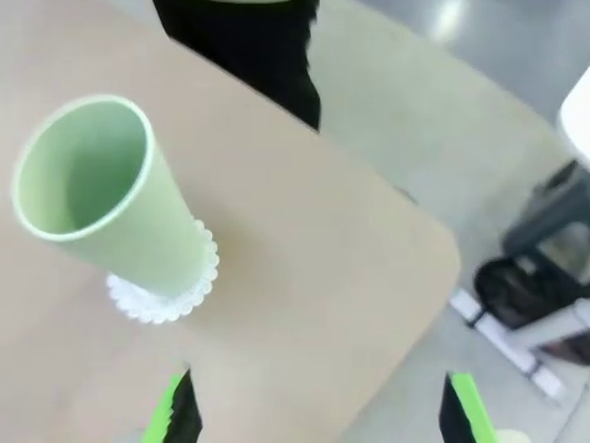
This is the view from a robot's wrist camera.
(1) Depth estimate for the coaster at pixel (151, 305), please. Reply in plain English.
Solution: Roughly 34.9 cm.
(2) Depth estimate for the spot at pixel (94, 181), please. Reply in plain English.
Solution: Roughly 28.7 cm.
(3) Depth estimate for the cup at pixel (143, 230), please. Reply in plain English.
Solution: Roughly 23.2 cm.
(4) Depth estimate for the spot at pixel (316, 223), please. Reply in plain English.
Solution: Roughly 37.1 cm.
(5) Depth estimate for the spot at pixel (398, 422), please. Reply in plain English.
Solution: Roughly 108.1 cm.
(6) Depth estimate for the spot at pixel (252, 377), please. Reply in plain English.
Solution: Roughly 32.4 cm.
